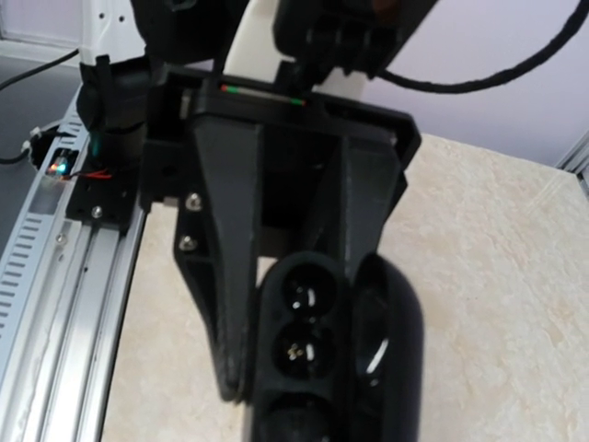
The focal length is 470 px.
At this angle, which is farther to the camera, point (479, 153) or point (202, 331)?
point (479, 153)

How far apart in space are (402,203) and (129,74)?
37.6 cm

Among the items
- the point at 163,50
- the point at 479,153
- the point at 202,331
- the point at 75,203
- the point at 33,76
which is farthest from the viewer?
the point at 479,153

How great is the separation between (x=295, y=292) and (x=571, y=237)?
71.1 cm

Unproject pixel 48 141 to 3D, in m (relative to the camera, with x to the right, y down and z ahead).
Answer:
(-0.290, -0.096, 0.523)

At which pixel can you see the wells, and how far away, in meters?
(305, 353), 0.113 meters

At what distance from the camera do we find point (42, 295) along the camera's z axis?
408 millimetres

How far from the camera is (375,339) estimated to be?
0.102 m

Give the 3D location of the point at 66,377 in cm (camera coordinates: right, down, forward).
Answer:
(-19.3, 13.4, 37.1)

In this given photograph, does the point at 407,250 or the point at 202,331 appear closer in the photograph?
the point at 202,331

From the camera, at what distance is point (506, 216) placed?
656mm

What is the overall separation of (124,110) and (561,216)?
66.3cm

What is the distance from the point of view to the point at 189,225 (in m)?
0.156

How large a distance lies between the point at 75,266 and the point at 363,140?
375 mm

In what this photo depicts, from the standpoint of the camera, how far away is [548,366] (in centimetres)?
51.1

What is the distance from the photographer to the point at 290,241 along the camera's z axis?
0.183 metres

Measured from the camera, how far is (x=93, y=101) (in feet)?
1.350

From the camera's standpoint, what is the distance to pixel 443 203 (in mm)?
633
